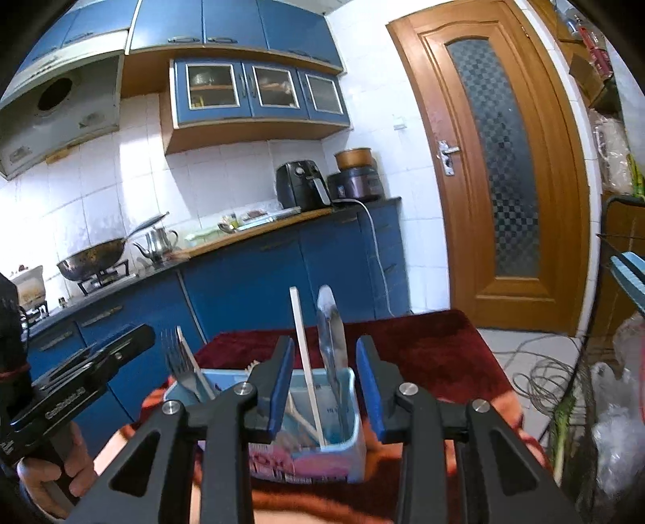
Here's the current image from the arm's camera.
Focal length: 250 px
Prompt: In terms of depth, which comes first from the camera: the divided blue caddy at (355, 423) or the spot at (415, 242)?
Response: The divided blue caddy at (355, 423).

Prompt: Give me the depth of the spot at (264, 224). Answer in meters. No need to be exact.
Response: 0.89 meters.

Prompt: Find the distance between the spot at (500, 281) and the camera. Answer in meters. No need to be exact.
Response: 1.06 meters.

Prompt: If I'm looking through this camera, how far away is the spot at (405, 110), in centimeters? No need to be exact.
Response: 112 centimeters.

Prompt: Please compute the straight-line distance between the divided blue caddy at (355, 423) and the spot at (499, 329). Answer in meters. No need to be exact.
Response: 1.39 meters.

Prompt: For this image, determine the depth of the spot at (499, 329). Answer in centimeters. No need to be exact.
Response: 114 centimeters.

